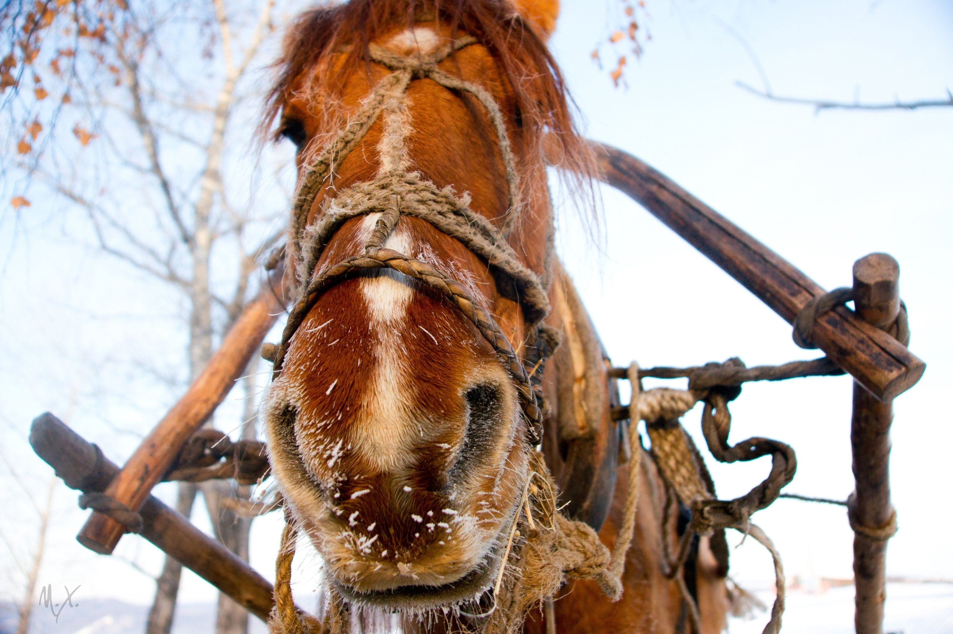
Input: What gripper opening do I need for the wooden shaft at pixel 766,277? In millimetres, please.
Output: around 65mm
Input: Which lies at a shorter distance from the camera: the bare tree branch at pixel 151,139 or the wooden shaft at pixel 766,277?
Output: the wooden shaft
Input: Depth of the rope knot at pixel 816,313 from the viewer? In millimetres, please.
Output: around 853mm
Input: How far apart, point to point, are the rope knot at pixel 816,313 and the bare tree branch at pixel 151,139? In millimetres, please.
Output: around 3214mm
